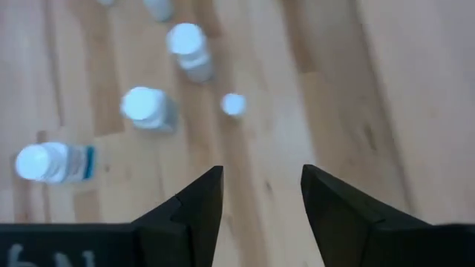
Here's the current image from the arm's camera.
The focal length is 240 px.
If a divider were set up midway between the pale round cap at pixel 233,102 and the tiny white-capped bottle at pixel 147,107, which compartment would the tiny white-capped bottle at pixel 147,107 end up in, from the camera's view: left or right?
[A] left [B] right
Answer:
A
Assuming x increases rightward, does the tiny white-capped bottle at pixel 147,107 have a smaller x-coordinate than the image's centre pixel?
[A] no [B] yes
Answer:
B
